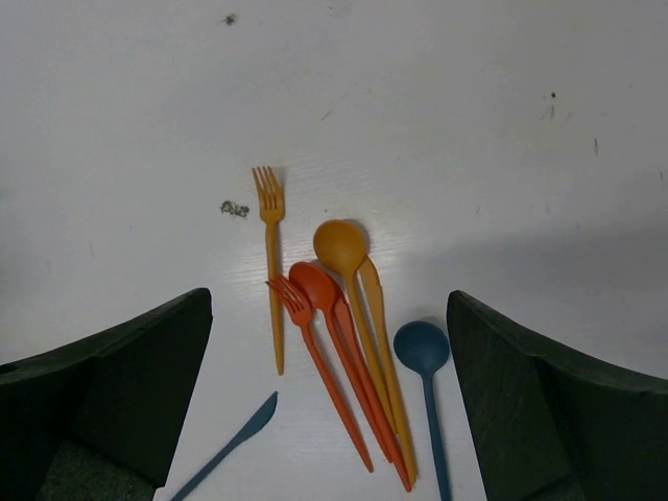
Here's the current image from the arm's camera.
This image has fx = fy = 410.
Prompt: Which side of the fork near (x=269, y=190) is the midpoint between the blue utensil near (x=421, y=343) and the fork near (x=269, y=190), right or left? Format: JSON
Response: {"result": "right"}

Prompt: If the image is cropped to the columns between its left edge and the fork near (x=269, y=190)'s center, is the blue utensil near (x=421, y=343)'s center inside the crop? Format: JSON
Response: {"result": "no"}

